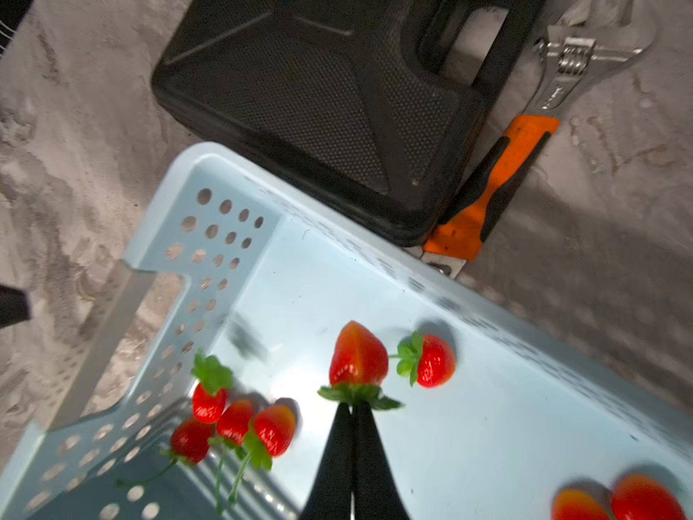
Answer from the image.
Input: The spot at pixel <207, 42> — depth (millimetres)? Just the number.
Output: 164
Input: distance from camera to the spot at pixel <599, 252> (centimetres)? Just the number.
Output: 16
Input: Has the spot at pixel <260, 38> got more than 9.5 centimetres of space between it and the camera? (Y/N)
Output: Y
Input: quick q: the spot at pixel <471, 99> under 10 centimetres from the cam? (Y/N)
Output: N
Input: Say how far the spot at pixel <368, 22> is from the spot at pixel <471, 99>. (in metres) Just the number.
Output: 0.06
